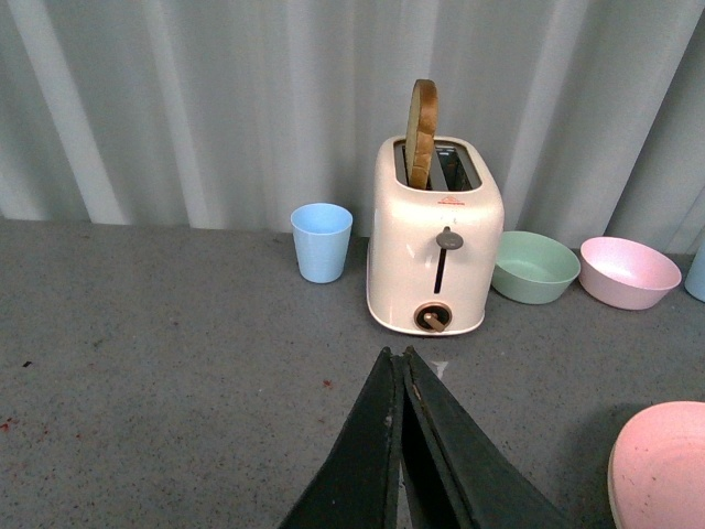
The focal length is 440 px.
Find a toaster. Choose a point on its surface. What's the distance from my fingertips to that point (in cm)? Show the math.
Where the fingertips would meet: pixel (390, 363), depth ≈ 10.2 cm
Toaster: pixel (435, 248), depth ≈ 42.7 cm
Forward = object depth − fingertip depth = 42.7 − 10.2 = 32.5 cm
Right of the fingertips ≈ 7.2 cm
Down from the fingertips ≈ -4.3 cm
Total distance = √(forward² + right² + down²) = √(32.5² + 7.2² + (-4.3)²) = 33.6 cm
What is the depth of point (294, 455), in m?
0.38
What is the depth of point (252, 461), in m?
0.37
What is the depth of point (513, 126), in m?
0.57
